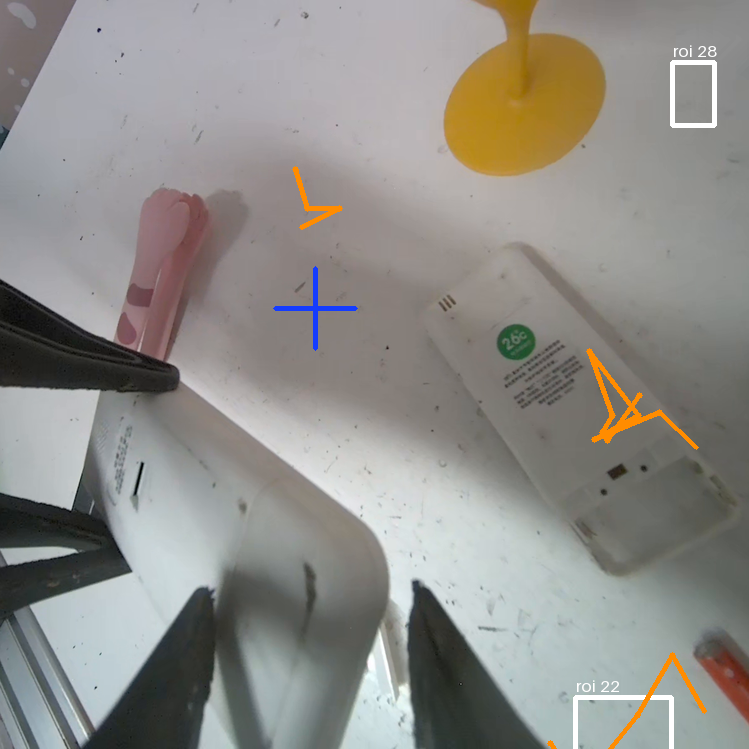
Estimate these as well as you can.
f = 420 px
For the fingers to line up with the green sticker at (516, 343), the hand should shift 0.09 metres right.
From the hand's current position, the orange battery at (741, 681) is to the right.
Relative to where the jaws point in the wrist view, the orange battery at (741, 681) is 0.06 metres down.
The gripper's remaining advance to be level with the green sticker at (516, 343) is 0.10 metres.
